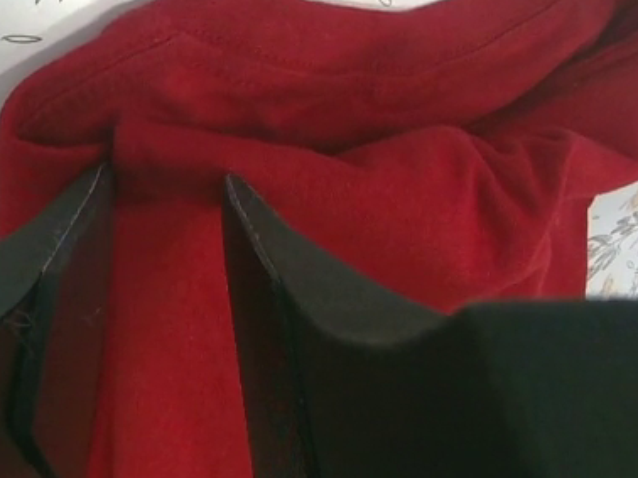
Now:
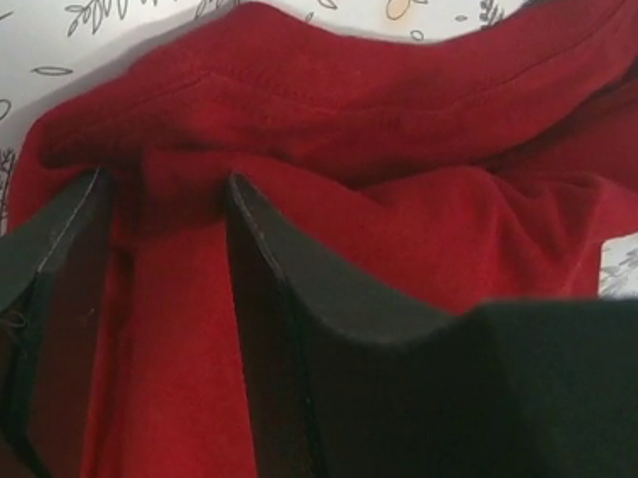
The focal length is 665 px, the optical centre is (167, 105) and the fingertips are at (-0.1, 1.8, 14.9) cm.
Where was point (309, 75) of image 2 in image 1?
[280, 39]
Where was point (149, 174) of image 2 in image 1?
[123, 139]
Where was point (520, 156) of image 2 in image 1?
[498, 118]
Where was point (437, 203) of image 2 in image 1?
[415, 163]
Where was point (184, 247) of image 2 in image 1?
[162, 211]
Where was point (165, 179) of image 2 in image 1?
[140, 144]
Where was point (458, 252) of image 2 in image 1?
[434, 208]
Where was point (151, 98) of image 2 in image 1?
[120, 63]
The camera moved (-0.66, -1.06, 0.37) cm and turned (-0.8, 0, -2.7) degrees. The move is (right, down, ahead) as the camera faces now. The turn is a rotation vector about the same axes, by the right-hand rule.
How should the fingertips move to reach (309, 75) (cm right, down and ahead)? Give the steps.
Same point in image 1: (280, 39)
Lens distortion: small
Without the rotation = (280, 39) rotated by (0.8, 0, 2.7) degrees = (283, 35)
Parallax in y = 35 - 75 = -40 px
Pixels from centre = 35 - 105 = -70 px
Depth = (focal length * move down - pixels from centre * move ahead) / parallax = (665 * (-1.06) - (-70) * 0.37) / (-40) = (-704.9 - (-25.9)) / (-40) = -679 / (-40) = 17.0 cm
Right of the camera = (x - centre x) * depth / focal length = (309 - 167) * 17.0 / 665 = 3.6 cm
Down from the camera = (y - centre y) * depth / focal length = (75 - 105) * 17.0 / 665 = -0.8 cm
Offset = (right, down, depth) - fingertips = (3.6, -0.8, 17.0) - (-0.1, 1.8, 14.9) = (3.7, -2.6, 2.1) cm
If I closed now, would that point be between the fingertips? no
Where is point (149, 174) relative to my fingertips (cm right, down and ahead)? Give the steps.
Same point in image 1: (123, 139)
Lens distortion: small
Without the rotation = (123, 139) rotated by (0.8, 0, 2.7) degrees = (122, 128)
Parallax in y = 128 - 174 = -46 px
Pixels from centre = 128 - 105 = 23 px
Depth = (focal length * move down - pixels from centre * move ahead) / parallax = (665 * (-1.06) - 23 * 0.37) / (-46) = (-704.9 - 8.51) / (-46) = -713.41 / (-46) = 15.5 cm
Right of the camera = (x - centre x) * depth / focal length = (149 - 167) * 15.5 / 665 = -0.4 cm
Down from the camera = (y - centre y) * depth / focal length = (174 - 105) * 15.5 / 665 = 1.6 cm
Offset = (right, down, depth) - fingertips = (-0.4, 1.6, 15.5) - (-0.1, 1.8, 14.9) = (-0.3, -0.2, 0.6) cm
If I closed now, would that point be between the fingertips? maybe
